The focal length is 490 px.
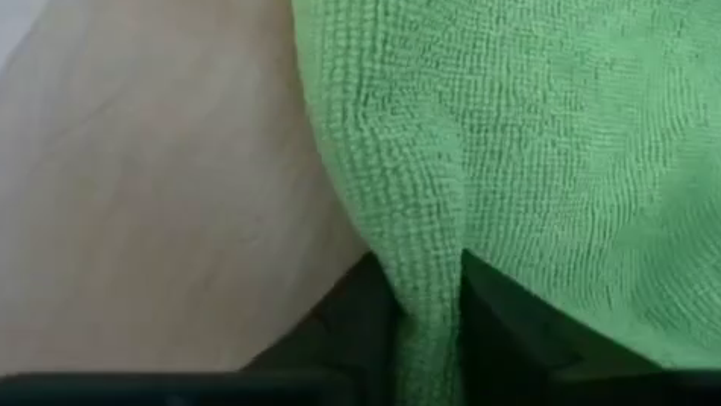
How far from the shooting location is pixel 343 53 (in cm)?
9.6

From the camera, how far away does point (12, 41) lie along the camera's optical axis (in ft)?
0.266

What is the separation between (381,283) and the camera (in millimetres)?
86

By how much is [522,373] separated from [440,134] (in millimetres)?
54

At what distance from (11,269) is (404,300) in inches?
2.59

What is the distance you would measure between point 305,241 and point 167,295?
0.093 ft

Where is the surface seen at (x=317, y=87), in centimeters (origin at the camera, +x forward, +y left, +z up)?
(9.5, 0.8, 2.2)

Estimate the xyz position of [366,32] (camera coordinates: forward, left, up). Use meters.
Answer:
(0.097, -0.001, 0.034)

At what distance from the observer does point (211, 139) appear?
0.095m

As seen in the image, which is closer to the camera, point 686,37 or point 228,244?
point 228,244

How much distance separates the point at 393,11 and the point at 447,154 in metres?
0.031

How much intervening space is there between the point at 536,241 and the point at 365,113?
2.17 inches

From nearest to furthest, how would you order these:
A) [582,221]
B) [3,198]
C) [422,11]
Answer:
[3,198]
[422,11]
[582,221]

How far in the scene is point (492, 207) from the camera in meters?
0.115

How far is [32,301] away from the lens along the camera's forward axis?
8.4cm

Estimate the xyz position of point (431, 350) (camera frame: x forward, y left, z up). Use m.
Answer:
(0.088, -0.013, -0.026)

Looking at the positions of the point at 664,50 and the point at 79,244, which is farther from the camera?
the point at 664,50

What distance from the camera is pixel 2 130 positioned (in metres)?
0.081

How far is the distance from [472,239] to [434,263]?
2.7 centimetres

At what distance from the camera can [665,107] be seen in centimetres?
13.9

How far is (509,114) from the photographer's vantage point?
4.57 inches

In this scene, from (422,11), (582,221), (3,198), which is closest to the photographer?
(3,198)

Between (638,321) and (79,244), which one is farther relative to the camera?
(638,321)
